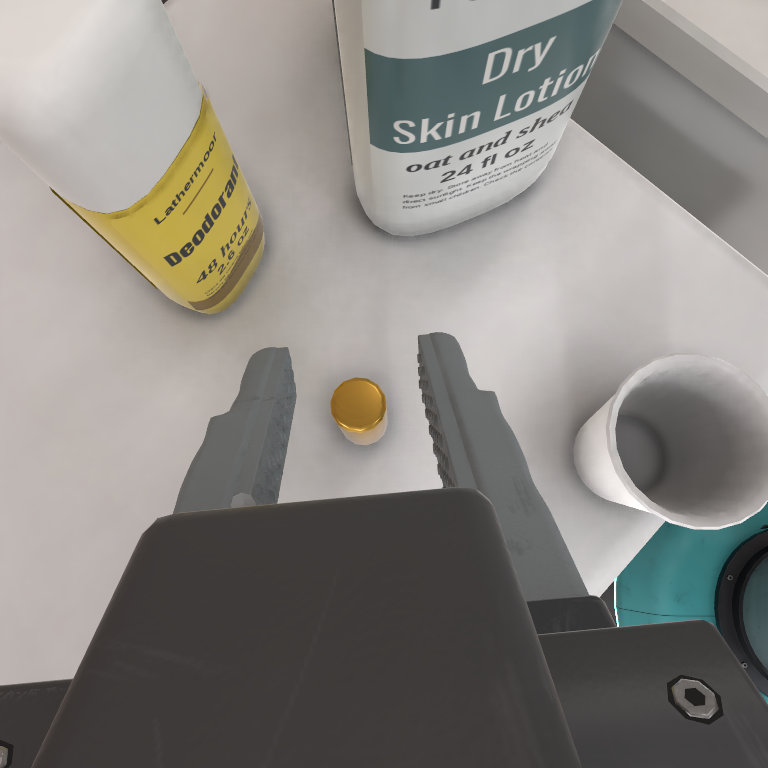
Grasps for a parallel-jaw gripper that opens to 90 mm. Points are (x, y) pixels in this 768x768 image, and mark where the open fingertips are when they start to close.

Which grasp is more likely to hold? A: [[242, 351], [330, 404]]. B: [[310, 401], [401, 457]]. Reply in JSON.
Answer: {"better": "B", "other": "finger_hits_object"}

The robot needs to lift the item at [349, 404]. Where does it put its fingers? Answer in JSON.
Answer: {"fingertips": [[313, 435], [413, 402]]}

